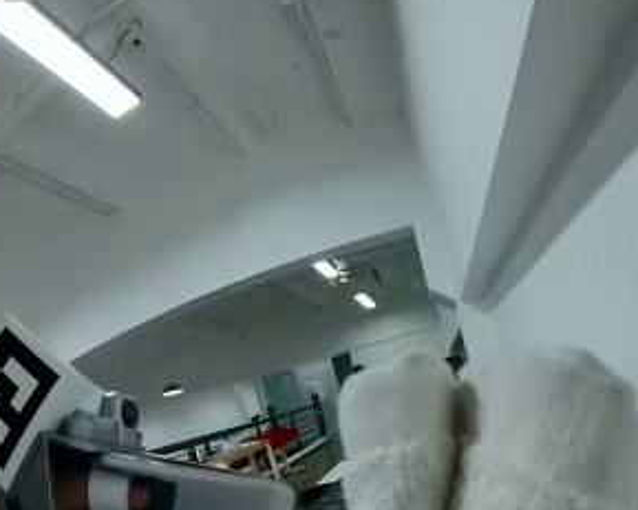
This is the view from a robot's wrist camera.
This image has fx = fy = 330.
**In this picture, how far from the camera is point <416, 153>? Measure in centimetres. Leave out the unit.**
267.6

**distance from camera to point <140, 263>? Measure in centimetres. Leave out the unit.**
331.4

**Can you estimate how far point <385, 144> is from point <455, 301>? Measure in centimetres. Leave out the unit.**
144.2

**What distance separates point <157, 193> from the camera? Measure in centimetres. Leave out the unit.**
349.9

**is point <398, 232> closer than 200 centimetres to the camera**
no

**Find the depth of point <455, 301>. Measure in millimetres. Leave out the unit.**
2067

